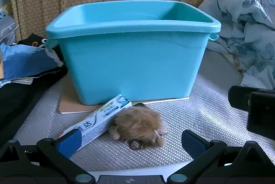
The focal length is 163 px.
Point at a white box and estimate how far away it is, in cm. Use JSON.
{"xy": [98, 122], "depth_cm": 22.4}
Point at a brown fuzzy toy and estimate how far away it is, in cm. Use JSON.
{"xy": [138, 127], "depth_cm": 20.9}
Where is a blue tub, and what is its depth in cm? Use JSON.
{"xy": [133, 58], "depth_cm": 22.8}
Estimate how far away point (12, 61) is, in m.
0.303
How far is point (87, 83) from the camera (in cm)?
25.2
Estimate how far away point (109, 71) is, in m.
0.241
